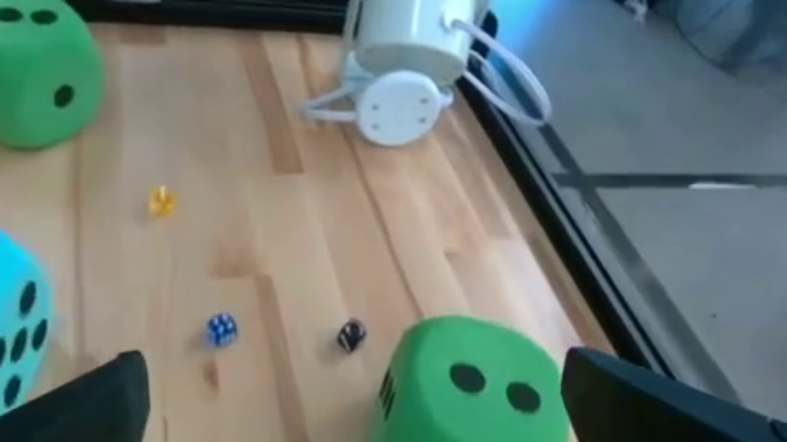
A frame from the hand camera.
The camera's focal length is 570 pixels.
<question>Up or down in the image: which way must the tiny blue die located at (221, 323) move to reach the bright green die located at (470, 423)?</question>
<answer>Down</answer>
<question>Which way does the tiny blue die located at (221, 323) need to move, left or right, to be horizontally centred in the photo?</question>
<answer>Right</answer>
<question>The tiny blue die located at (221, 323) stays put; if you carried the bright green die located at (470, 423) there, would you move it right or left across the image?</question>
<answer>Left</answer>
